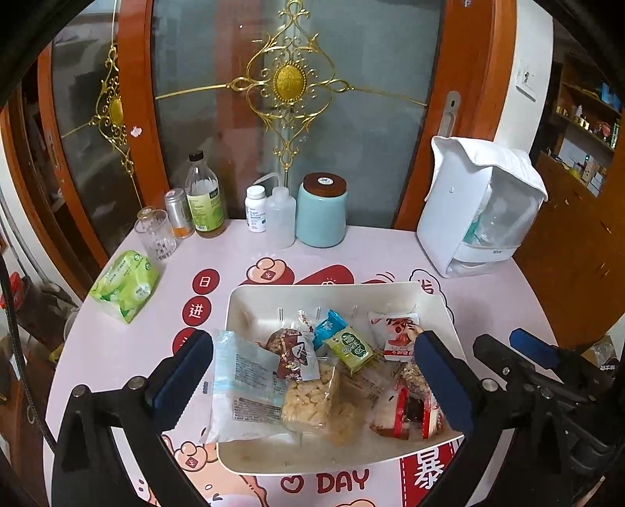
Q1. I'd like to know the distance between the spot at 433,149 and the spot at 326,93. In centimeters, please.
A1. 25.4

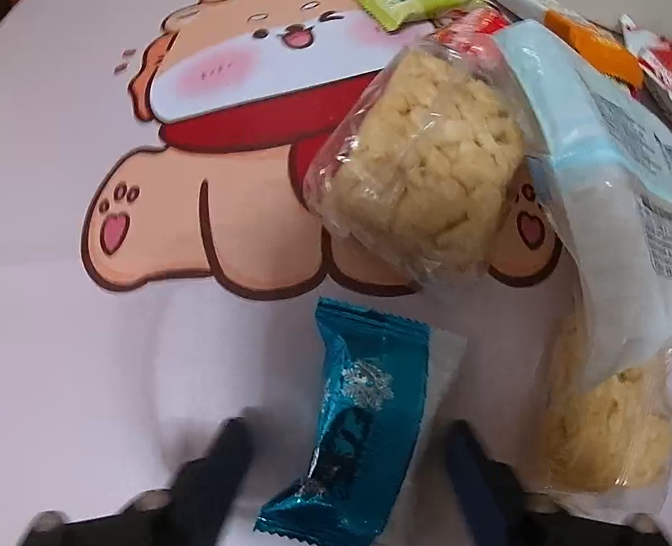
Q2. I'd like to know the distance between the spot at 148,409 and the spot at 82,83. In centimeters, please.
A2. 20.9

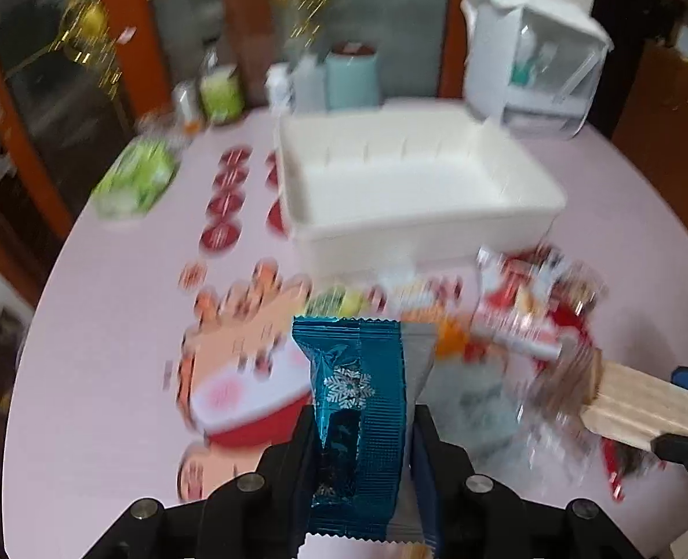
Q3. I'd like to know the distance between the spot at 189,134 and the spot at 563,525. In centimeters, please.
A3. 76.8

